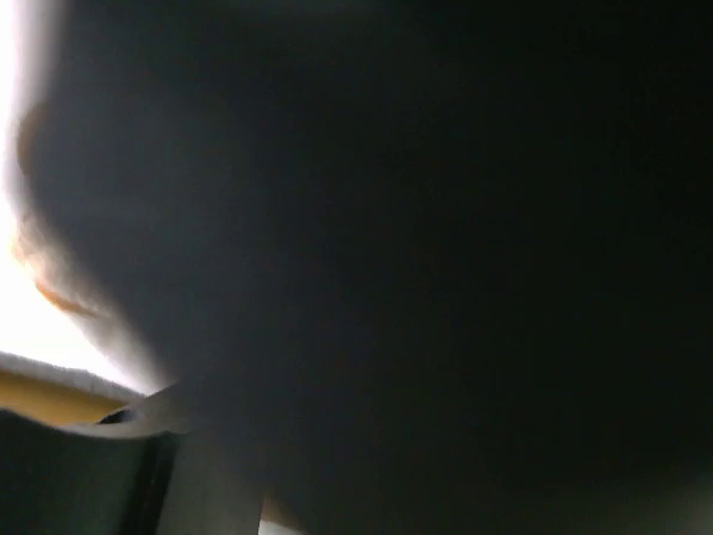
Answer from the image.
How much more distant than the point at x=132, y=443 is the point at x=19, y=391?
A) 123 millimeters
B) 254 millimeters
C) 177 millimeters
A
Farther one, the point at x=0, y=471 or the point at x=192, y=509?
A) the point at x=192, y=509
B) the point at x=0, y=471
A
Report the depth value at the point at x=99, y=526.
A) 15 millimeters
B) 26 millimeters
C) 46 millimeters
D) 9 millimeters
C
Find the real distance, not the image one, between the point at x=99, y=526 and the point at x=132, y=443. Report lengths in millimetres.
9 millimeters.
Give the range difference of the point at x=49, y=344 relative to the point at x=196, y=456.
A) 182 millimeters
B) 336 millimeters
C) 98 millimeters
C
